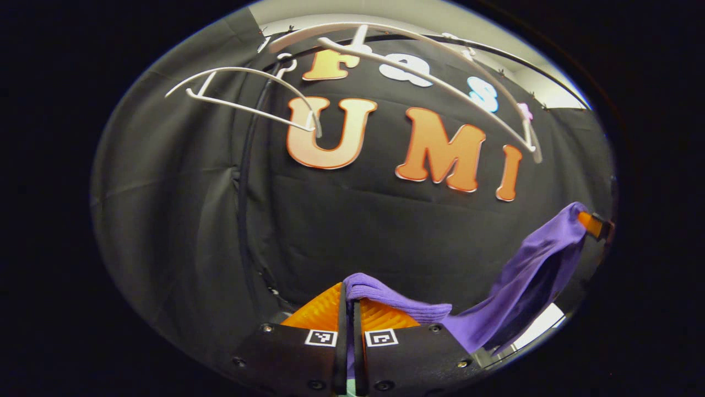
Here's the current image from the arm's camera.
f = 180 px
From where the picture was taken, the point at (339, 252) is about 695 mm away.
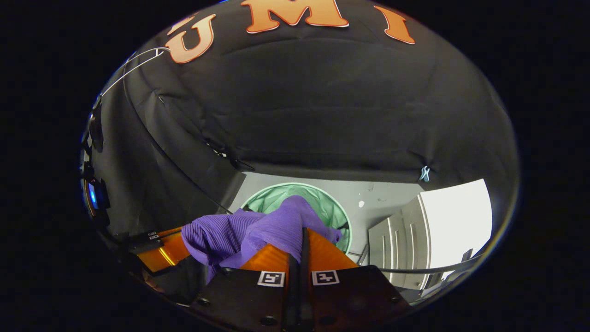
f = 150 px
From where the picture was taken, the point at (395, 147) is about 766 mm away.
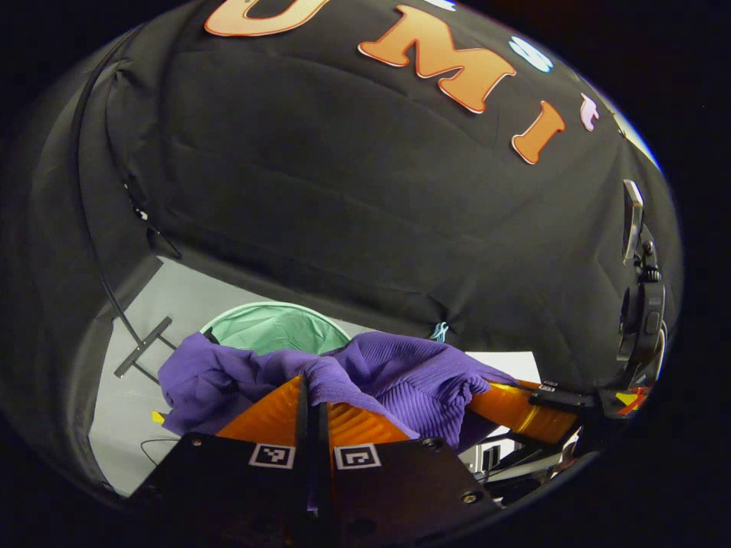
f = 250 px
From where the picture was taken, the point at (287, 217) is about 683 mm away.
